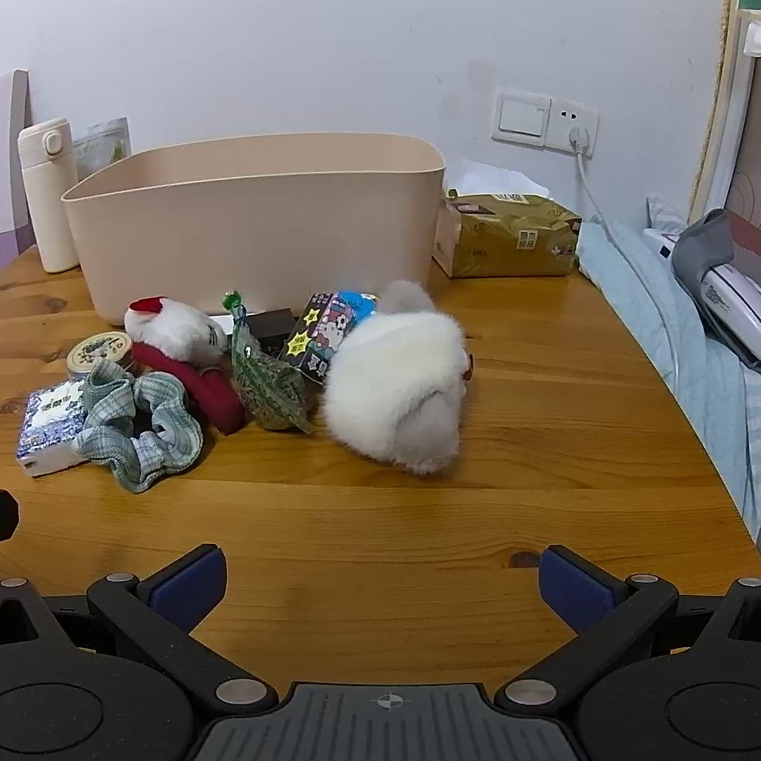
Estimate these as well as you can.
The breadth of the fluffy white plush at pixel (395, 387) is about 3 in.
The fluffy white plush at pixel (395, 387) and the beige plastic bin at pixel (279, 218) are 6 in apart.
Measured from the camera, the small cartoon-printed box at pixel (329, 316) is 11 in away.
